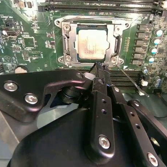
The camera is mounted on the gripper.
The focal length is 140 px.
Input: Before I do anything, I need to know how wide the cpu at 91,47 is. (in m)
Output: 0.045
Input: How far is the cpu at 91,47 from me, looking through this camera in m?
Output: 0.206
